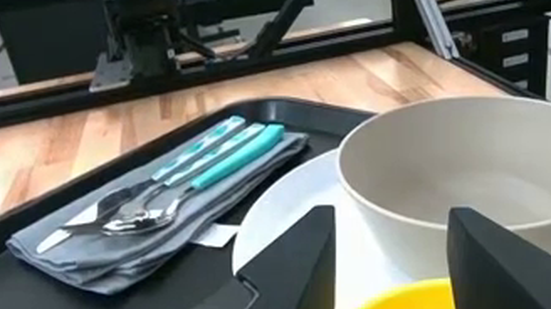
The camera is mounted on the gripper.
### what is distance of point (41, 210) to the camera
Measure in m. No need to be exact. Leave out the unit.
0.47

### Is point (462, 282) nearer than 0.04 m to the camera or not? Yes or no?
No.

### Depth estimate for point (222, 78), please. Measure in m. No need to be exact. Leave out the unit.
0.76

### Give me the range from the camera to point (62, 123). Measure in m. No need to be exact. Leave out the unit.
0.70

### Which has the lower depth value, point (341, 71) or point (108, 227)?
point (108, 227)

